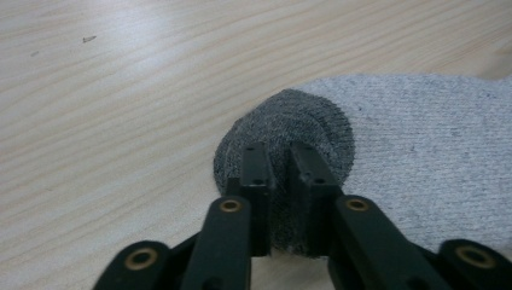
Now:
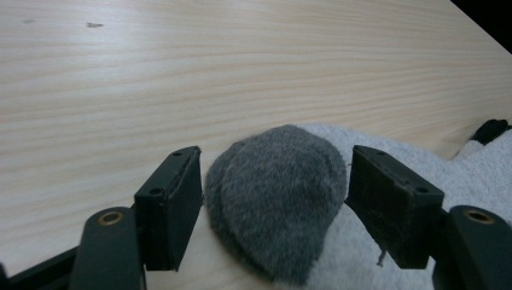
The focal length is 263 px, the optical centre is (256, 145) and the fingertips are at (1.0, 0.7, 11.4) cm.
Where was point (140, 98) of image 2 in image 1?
[141, 98]
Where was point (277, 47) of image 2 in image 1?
[271, 2]
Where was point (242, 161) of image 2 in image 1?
[237, 142]
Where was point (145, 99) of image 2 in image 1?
[146, 98]
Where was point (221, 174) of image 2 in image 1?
[223, 159]
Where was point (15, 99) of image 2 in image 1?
[40, 128]
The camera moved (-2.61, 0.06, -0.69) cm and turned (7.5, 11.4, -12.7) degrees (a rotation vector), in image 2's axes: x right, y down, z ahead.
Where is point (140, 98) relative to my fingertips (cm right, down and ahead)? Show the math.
Same point in image 1: (141, 98)
Lens distortion: small
Without the rotation = (141, 98) rotated by (-7.5, -11.4, 12.7) degrees = (87, 97)
Parallax in x = 87 − 140 = -53 px
Pixels from centre = 87 − 256 = -169 px
Depth = (focal length × move right − pixels from centre × move ahead) / parallax = (263 × (-2.61) − (-169) × (-0.69)) / (-53) = (-686.43 − 116.61) / (-53) = -803.04 / (-53) = 15.2 cm
Right of the camera = (x − centre x) × depth / focal length = (140 − 256) × 15.2 / 263 = -6.7 cm
Down from the camera = (y − centre y) × depth / focal length = (98 − 145) × 15.2 / 263 = -2.7 cm
Offset = (right, down, depth) − fingertips = (-6.7, -2.7, 15.2) − (1.0, 0.7, 11.4) = (-7.7, -3.4, 3.8) cm
Would closing now pinch that exact spot? no
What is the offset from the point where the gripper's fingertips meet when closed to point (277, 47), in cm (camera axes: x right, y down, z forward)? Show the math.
Same point in image 1: (271, 2)
Lens distortion: small
Without the rotation = (271, 2) rotated by (-7.5, -11.4, 12.7) degrees = (245, 45)
Parallax in x = 245 − 277 = -32 px
Pixels from centre = 245 − 256 = -11 px
Depth = (focal length × move right − pixels from centre × move ahead) / parallax = (263 × (-2.61) − (-11) × (-0.69)) / (-32) = (-686.43 − 7.59) / (-32) = -694.02 / (-32) = 21.7 cm
Right of the camera = (x − centre x) × depth / focal length = (277 − 256) × 21.7 / 263 = 1.7 cm
Down from the camera = (y − centre y) × depth / focal length = (47 − 145) × 21.7 / 263 = -8.1 cm
Offset = (right, down, depth) − fingertips = (1.7, -8.1, 21.7) − (1.0, 0.7, 11.4) = (0.7, -8.8, 10.3) cm
Would closing now pinch that exact spot? no
